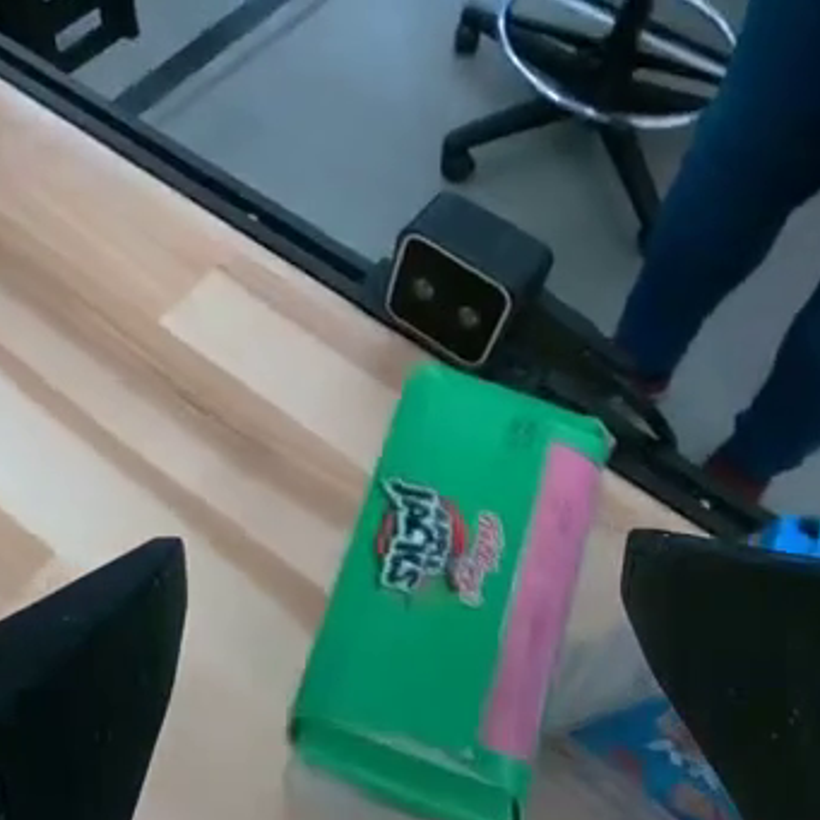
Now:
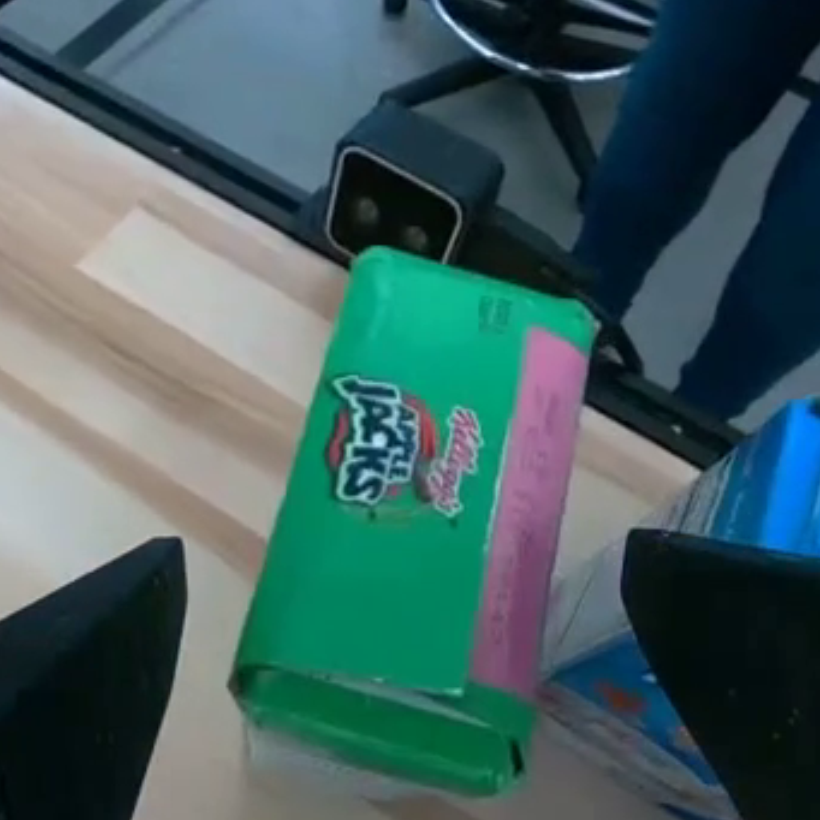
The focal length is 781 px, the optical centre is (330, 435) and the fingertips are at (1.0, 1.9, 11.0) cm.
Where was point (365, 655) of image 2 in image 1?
[396, 717]
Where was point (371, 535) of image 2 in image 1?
[407, 617]
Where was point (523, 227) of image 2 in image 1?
[567, 312]
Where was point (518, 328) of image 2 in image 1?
[541, 444]
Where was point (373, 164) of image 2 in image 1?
[432, 251]
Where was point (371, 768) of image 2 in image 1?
[395, 807]
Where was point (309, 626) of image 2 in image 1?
[353, 690]
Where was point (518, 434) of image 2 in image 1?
[534, 537]
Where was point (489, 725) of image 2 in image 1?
[495, 783]
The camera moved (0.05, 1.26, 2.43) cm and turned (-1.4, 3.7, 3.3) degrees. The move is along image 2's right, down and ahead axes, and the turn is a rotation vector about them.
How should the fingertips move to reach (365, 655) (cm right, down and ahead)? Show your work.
Match in image 1: (396, 717)
Lens distortion: small
With the camera's turn undone = (396, 717) rotated by (1.4, -3.7, -3.3) degrees = (360, 692)
Parallax in y = 692 - 655 = 37 px
Pixels from centre = 692 - 435 = 257 px
Depth = (focal length × move down - pixels from centre × move ahead) / parallax = (781 × 1.26 - 257 × 2.43) / 37 = (984.06 - 624.51) / 37 = 359.55 / 37 = 9.7 cm
Right of the camera = (x - centre x) × depth / focal length = (365 - 330) × 9.7 / 781 = 0.4 cm
Down from the camera = (y - centre y) × depth / focal length = (655 - 435) × 9.7 / 781 = 2.7 cm
Offset = (right, down, depth) - fingertips = (0.4, 2.7, 9.7) - (1.0, 1.9, 11.0) = (-0.6, 0.8, -1.3) cm
Would closing now pinch that exact spot? yes
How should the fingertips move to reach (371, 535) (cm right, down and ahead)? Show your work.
Match in image 1: (407, 617)
Lens distortion: small
With the camera's turn undone = (407, 617) rotated by (1.4, -3.7, -3.3) degrees = (366, 593)
Parallax in y = 593 - 535 = 58 px
Pixels from centre = 593 - 435 = 158 px
Depth = (focal length × move down - pixels from centre × move ahead) / parallax = (781 × 1.26 - 158 × 2.43) / 58 = (984.06 - 383.94) / 58 = 600.12 / 58 = 10.3 cm
Right of the camera = (x - centre x) × depth / focal length = (371 - 330) × 10.3 / 781 = 0.5 cm
Down from the camera = (y - centre y) × depth / focal length = (535 - 435) × 10.3 / 781 = 1.3 cm
Offset = (right, down, depth) - fingertips = (0.5, 1.3, 10.3) - (1.0, 1.9, 11.0) = (-0.5, -0.6, -0.7) cm
Would closing now pinch that exact spot? yes
